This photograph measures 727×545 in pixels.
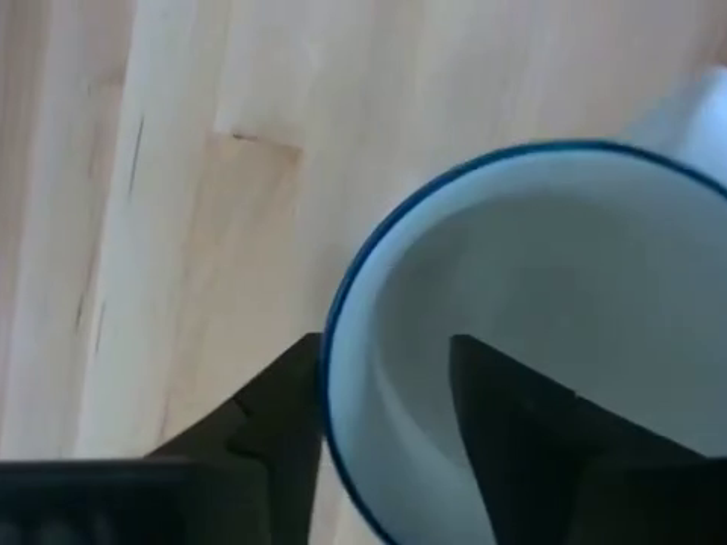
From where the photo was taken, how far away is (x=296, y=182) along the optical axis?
20.4 cm

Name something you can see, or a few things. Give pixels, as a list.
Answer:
- handle [720, 118]

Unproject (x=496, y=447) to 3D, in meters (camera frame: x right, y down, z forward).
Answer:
(0.022, 0.030, 0.084)

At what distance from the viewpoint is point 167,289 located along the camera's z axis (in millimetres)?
220

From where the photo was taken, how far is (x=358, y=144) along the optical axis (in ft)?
0.647

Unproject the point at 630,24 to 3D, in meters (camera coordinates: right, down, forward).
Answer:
(0.094, -0.087, 0.174)

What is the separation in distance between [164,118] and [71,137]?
49 mm

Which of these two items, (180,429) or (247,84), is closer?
(247,84)

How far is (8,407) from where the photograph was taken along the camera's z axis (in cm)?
24.4

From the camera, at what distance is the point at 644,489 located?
51mm

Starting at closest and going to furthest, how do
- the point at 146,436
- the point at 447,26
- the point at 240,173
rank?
the point at 447,26 → the point at 240,173 → the point at 146,436

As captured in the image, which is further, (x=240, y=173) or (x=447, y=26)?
(x=240, y=173)

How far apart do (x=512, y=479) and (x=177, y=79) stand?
20.4cm

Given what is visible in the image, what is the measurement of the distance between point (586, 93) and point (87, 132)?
8.32 inches

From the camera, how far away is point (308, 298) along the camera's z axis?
207mm

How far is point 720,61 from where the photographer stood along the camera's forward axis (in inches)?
6.66

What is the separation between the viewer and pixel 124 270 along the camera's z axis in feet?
0.733

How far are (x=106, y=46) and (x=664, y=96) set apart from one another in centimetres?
22.7
